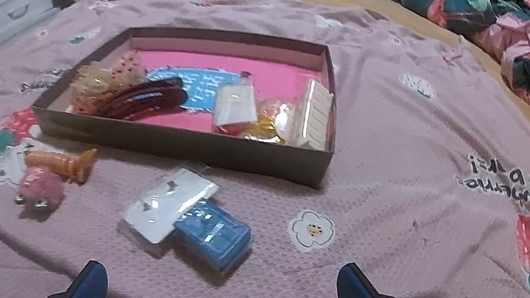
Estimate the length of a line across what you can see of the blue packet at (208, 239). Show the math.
True size ≈ 3.3 cm
Opposite edges: (197, 256), (228, 213)
Size in the image = sqrt((228 - 197)^2 + (256 - 213)^2) = 53 px
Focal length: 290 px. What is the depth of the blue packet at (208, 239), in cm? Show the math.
Depth = focal length * true size / size in the image = 290 * 3.3 / 53 = 18.1 cm
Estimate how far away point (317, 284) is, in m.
0.169
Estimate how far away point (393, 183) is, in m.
0.224
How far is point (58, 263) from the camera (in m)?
0.176
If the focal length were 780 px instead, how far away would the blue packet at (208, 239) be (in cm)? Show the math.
Depth = focal length * true size / size in the image = 780 * 3.3 / 53 = 48.6 cm
